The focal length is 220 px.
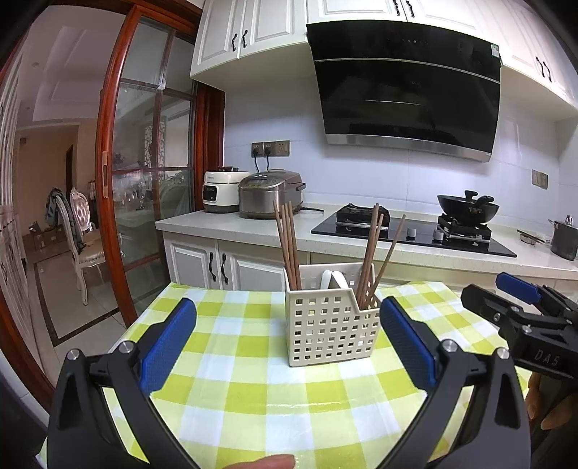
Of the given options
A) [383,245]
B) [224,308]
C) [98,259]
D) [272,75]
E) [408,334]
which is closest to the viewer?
[408,334]

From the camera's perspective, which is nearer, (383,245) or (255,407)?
(255,407)

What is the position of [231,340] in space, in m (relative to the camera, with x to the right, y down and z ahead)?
(-0.104, 0.188, 0.368)

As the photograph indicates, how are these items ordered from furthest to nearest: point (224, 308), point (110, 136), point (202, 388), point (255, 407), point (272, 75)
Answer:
point (272, 75)
point (110, 136)
point (224, 308)
point (202, 388)
point (255, 407)

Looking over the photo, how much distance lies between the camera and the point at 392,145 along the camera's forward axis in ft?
3.089

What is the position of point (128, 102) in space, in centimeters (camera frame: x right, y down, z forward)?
(-82.9, -70.1, 77.3)

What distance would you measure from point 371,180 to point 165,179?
3.879ft

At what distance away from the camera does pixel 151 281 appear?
113.2 cm

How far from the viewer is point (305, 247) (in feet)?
2.255

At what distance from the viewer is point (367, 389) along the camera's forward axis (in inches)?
10.06

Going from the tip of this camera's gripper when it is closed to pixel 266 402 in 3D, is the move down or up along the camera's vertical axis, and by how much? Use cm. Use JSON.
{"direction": "down", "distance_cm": 19.0}

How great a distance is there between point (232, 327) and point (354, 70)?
1.041 meters

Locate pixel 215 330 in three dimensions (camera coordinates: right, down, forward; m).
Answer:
(-0.143, 0.182, 0.393)

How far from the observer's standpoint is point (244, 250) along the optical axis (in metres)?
0.810

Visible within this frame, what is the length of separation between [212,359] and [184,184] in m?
1.285

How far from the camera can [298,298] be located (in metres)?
0.270

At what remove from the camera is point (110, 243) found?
81.6cm

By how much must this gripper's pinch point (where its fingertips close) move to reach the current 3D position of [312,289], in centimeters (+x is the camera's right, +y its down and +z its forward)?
(3.9, 4.9, 22.2)

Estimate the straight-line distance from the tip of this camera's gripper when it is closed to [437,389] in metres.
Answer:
0.098

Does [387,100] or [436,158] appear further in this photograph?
[436,158]

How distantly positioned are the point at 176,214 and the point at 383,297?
1.281 m

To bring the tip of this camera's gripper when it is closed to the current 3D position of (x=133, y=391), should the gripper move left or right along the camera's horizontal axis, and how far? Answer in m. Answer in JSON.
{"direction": "left", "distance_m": 0.051}

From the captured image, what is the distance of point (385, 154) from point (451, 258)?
2.353 ft

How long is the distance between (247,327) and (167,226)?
0.756 meters

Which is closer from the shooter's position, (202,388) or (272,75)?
(202,388)

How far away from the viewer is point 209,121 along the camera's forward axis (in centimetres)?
132.3

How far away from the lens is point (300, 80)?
108.3cm
